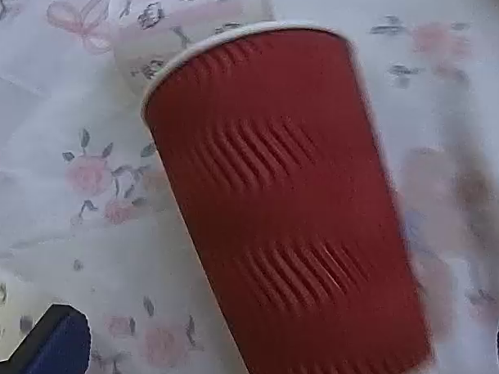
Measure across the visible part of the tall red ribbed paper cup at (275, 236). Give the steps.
True size ≈ 6.5 cm
Edge pixels: (203, 265), (391, 192)
Apparent size = √((391 - 203)² + (265 - 192)²) = 202 px
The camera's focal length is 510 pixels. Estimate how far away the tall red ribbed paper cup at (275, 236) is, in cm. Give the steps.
Depth = focal length × true size / apparent size = 510 × 6.5 / 202 = 16.4 cm
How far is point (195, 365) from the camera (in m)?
0.19
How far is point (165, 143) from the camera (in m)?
0.17
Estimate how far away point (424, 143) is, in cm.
21.0
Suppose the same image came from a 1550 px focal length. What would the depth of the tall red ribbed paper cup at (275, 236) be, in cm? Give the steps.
Depth = focal length × true size / apparent size = 1550 × 6.5 / 202 = 49.9 cm
